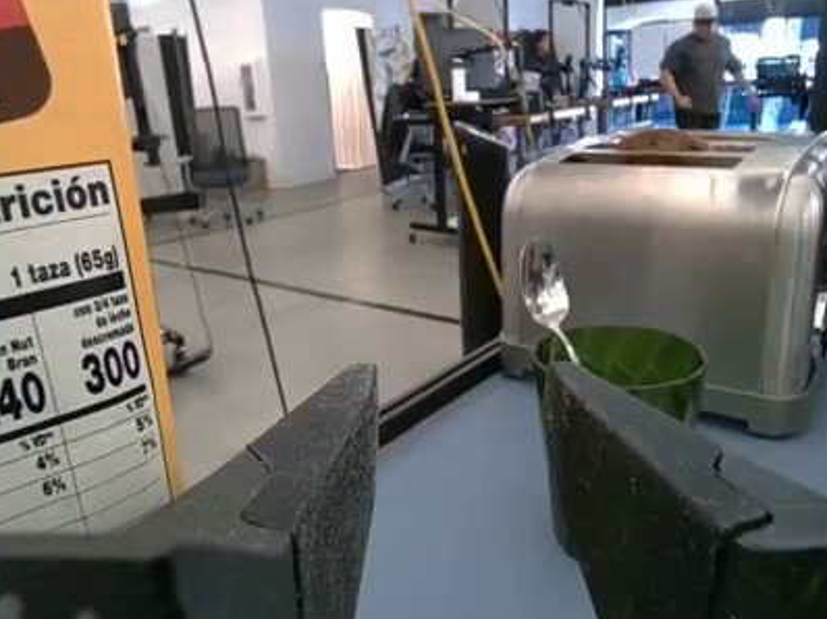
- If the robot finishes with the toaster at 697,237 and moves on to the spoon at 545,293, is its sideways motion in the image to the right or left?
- Left.
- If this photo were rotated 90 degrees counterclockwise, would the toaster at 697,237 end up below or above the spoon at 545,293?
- Above.
